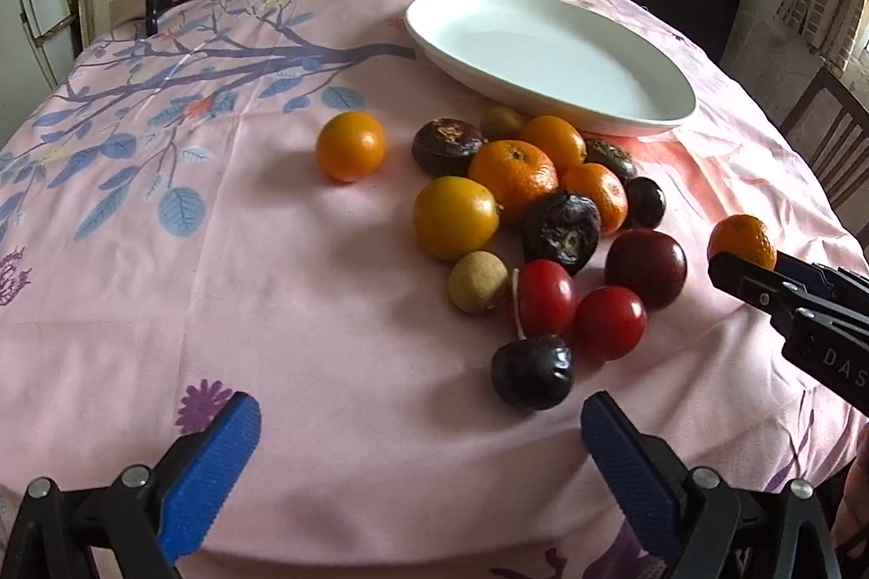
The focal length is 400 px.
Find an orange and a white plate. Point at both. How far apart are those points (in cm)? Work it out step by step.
Orange: at (352, 144), depth ≈ 18.1 cm
White plate: at (539, 54), depth ≈ 29.3 cm
Difference in the image plane ≈ 18.9 cm
Depth difference = 29.3 - 18.1 = 11.2 cm
Distance = √(difference in the image plane² + depth difference²) = √(18.9² + 11.2²) = 22.0 cm
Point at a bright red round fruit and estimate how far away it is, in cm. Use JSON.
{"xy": [610, 321], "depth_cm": 13.9}
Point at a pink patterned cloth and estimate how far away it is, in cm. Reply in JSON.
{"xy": [155, 252], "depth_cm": 16.7}
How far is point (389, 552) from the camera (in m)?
0.09
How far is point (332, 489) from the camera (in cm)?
10.8
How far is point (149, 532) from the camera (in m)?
0.05
